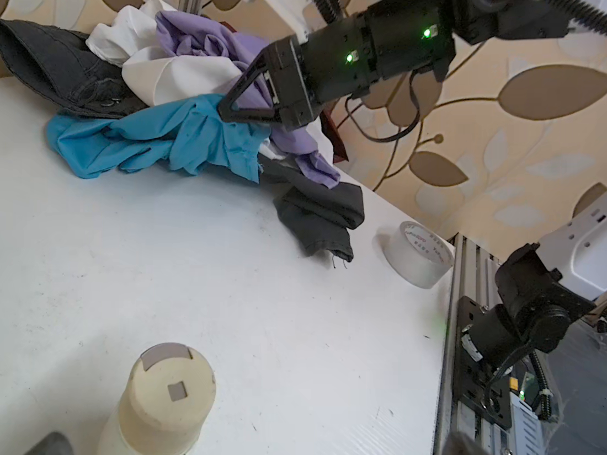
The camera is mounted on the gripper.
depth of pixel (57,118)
0.462 m
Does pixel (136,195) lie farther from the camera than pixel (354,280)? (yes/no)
No
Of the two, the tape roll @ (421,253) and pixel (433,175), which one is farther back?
Pixel (433,175)
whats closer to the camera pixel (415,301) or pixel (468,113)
Pixel (415,301)
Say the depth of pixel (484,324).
0.500 m
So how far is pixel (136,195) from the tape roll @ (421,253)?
0.408 m
